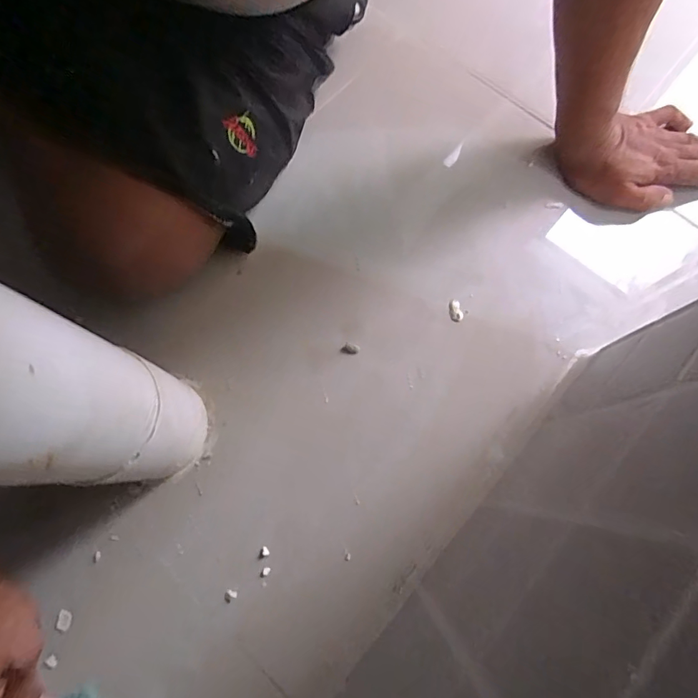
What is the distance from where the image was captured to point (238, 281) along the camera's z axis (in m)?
0.448

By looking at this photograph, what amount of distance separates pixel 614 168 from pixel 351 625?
19.35 inches

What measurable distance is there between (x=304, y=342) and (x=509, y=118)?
337 millimetres

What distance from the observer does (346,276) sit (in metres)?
0.461

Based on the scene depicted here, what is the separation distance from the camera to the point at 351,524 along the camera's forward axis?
385 mm

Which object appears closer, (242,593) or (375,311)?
(242,593)

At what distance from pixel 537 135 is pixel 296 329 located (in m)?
0.336

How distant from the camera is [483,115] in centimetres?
50.1

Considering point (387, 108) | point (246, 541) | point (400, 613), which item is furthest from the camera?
point (387, 108)

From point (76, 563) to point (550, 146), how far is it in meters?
0.605

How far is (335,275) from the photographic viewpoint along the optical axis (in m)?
0.461

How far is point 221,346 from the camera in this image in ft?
1.405

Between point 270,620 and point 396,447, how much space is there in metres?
0.174

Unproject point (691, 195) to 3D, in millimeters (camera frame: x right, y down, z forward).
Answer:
(370, -166, 483)

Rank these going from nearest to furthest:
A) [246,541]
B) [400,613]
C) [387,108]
[400,613]
[246,541]
[387,108]

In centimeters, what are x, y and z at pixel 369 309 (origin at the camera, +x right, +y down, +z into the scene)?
(2.0, -3.9, 44.8)

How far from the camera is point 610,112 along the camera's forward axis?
1.376 ft

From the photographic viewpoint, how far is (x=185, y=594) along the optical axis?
0.369 meters

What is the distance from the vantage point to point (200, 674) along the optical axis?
349 mm

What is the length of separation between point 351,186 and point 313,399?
0.236 meters

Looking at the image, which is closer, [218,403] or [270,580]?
[270,580]

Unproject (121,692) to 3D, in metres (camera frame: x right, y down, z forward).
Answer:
(-0.176, 0.265, 0.346)

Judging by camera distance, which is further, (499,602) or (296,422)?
(296,422)
